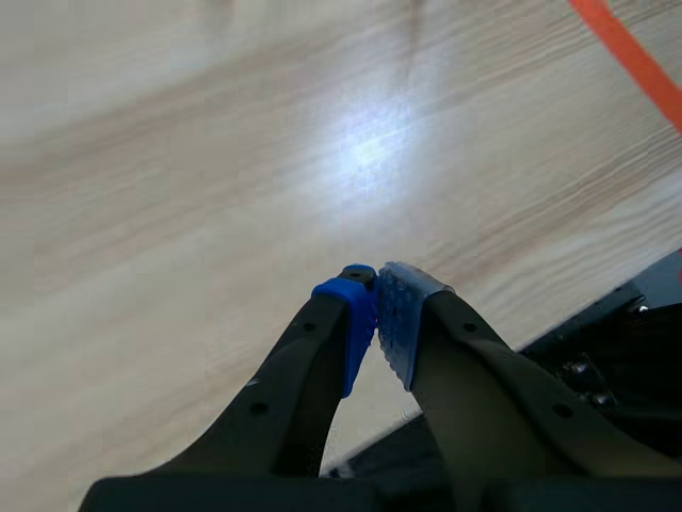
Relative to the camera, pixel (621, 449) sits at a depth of 6.4 cm.
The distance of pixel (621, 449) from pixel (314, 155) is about 18.3 cm.
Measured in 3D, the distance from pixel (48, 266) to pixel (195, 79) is 12.0 cm.
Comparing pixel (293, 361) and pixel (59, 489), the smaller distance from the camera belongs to pixel (293, 361).
